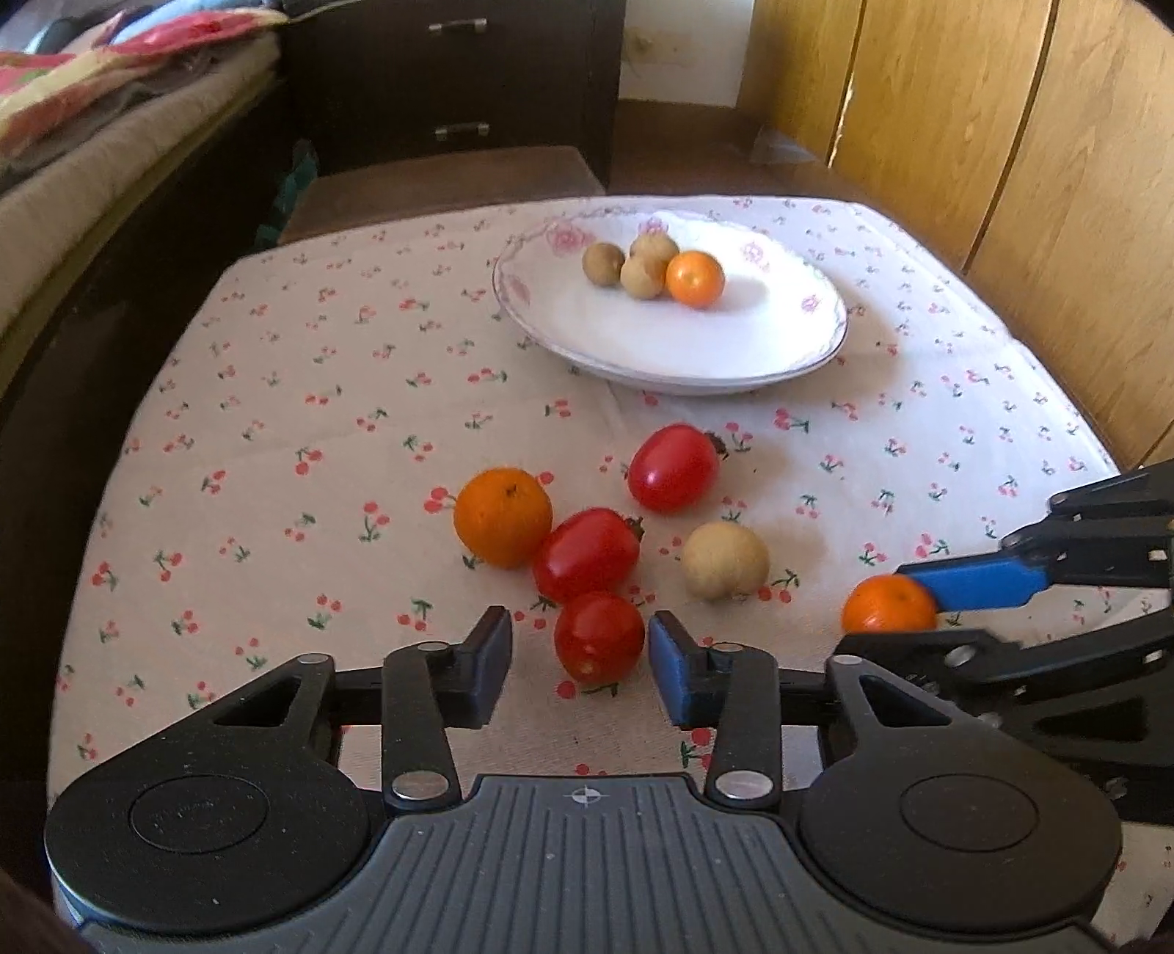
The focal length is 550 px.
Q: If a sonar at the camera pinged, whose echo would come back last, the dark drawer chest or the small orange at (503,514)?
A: the dark drawer chest
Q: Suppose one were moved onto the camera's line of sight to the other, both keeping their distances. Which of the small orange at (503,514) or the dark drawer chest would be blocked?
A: the dark drawer chest
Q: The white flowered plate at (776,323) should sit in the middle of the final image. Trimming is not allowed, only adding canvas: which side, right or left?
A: right
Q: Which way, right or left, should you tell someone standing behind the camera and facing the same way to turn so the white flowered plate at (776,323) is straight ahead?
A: right
